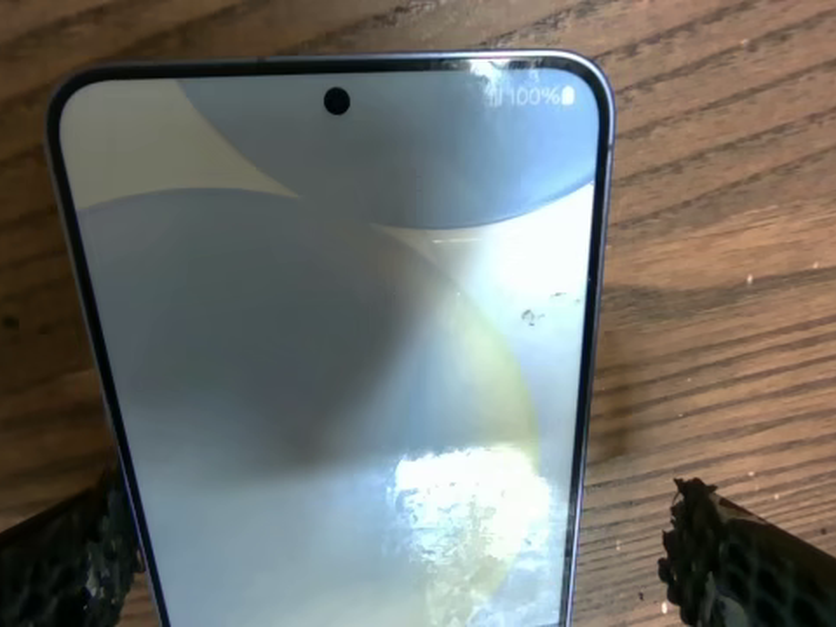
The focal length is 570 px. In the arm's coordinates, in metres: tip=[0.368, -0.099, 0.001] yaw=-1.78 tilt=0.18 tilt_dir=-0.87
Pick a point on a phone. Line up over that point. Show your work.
Phone: at (333, 209)
Going straight down, the gripper lands at: (403, 503)
Gap right in the image ≈ -0.010 m
Gap up in the image ≈ 0.050 m
Image right, in the arm's axes = (cos(yaw), sin(yaw)) = (cos(-1.78), sin(-1.78)) = (-0.208, -0.978)
Image up, in the arm's axes = (-sin(yaw), cos(yaw)) = (0.978, -0.208)
Move = gap right × image right + gap up × image up = -0.010 × (-0.208, -0.978) + 0.050 × (0.978, -0.208) = (0.051, -0.001) m
Goal = tip + move = (0.368, -0.099) + (0.051, -0.001) = (0.419, -0.100) m
Length of the move = √(0.051² + (-0.001)²) = 0.051 m
Lined up to begin with (within 0.02 m)? 0.051 ≥ 0.02, so no
